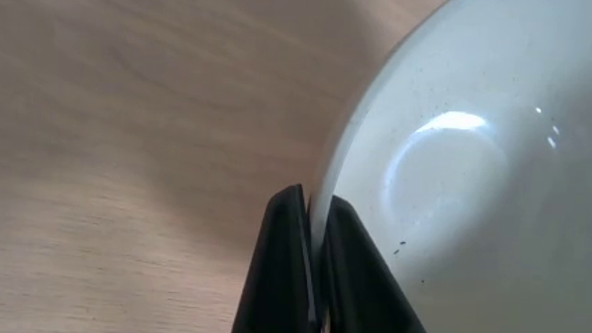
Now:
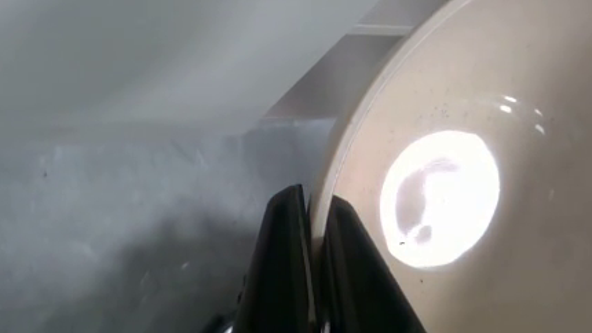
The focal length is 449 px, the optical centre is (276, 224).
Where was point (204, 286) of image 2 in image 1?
out of view
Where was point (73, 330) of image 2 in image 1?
out of view
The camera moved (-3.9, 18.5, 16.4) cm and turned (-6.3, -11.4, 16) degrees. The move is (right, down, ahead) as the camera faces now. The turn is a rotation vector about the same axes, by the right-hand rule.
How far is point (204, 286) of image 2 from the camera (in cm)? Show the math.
Same point in image 1: out of view, so can't triangulate
Depth by eye ≈ 74.5 cm
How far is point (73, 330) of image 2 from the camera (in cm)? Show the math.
Same point in image 1: out of view, so can't triangulate
Depth by eye ≈ 68.0 cm
